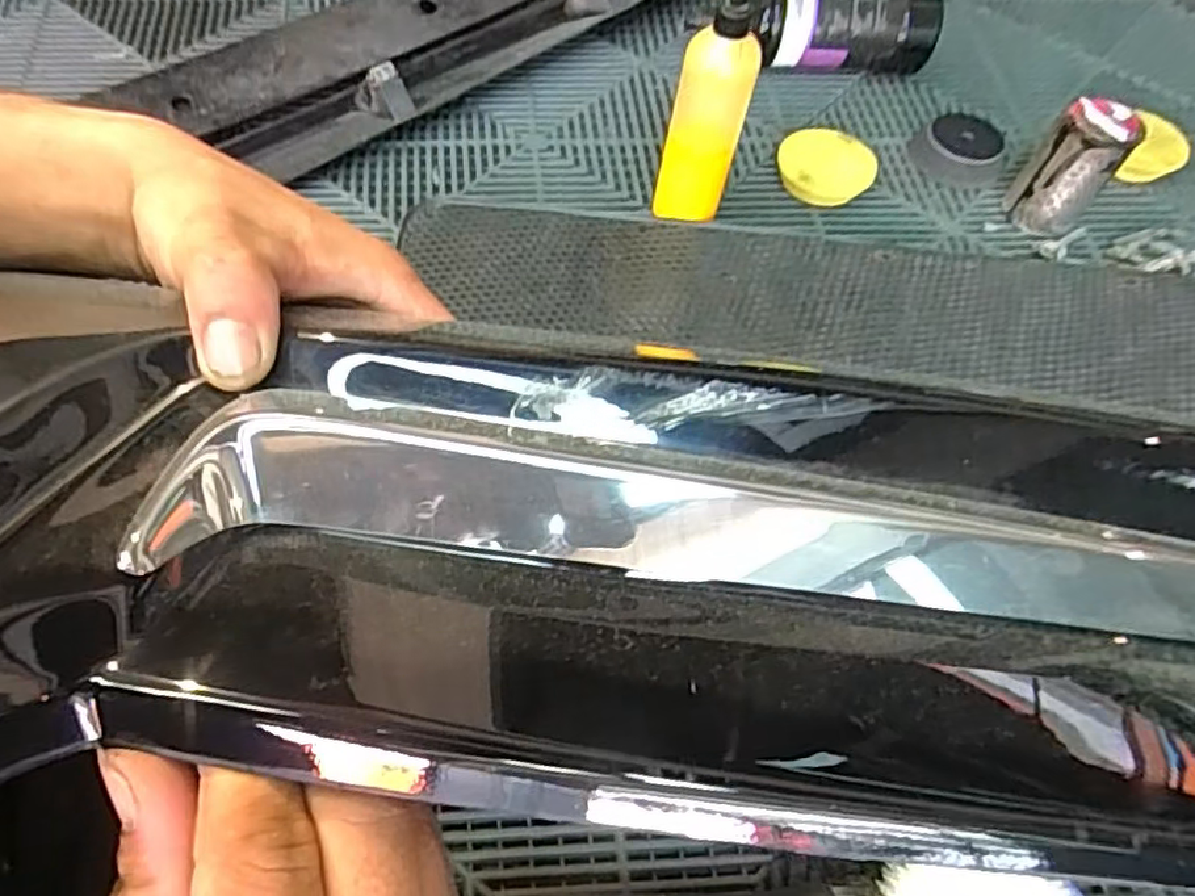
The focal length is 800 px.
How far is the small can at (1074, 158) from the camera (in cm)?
80.5
